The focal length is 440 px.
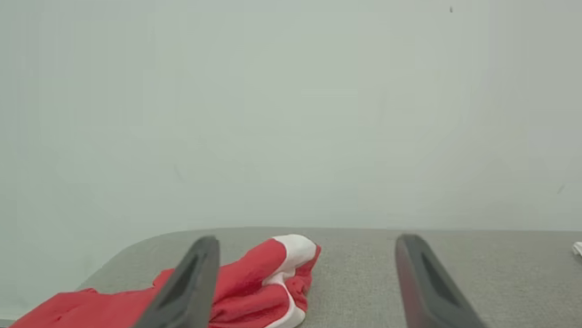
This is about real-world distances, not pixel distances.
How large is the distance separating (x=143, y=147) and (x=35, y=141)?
18.6cm

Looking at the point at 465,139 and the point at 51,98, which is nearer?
the point at 465,139

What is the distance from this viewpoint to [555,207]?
0.64m

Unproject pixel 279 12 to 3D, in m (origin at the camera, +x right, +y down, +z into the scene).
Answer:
(-0.016, -0.204, 0.627)

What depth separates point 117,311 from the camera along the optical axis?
327 mm

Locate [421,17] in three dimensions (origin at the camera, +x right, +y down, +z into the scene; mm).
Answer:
(174, -193, 604)

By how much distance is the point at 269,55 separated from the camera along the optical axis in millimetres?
642

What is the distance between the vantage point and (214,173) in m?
0.69

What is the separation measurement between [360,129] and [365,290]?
330 mm

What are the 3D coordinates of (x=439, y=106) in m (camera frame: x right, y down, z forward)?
(0.211, -0.081, 0.626)

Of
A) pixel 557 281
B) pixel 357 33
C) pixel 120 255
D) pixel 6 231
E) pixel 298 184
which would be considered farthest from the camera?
pixel 6 231

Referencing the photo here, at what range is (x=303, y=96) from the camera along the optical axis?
25.53 inches

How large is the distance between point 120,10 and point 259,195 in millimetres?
332

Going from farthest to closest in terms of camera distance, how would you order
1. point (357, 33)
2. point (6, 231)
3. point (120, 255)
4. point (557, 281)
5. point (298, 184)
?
point (6, 231) > point (298, 184) > point (357, 33) > point (120, 255) > point (557, 281)

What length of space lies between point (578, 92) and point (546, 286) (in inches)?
14.31

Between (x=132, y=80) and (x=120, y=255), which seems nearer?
(x=120, y=255)

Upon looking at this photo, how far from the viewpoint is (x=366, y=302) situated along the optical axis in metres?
0.34

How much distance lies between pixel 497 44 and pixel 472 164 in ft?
0.54

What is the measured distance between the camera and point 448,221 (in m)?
0.66

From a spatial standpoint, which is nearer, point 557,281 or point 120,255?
point 557,281

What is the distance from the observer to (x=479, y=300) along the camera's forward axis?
337 mm

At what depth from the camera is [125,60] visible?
0.67 m

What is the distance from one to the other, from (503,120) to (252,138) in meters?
0.36
